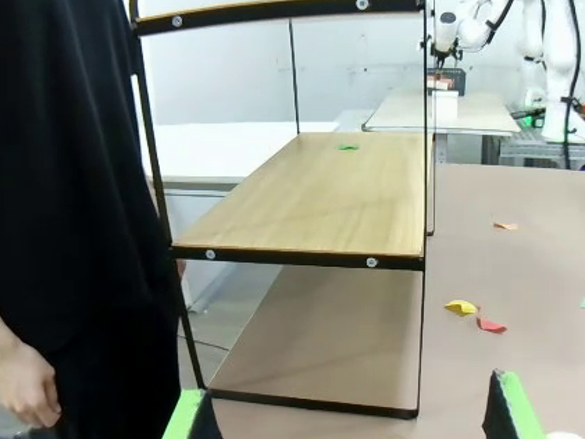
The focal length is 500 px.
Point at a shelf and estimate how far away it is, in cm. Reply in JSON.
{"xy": [325, 193], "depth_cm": 47.6}
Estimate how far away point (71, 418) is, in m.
0.642
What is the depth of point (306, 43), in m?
3.356
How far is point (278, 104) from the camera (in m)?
3.348
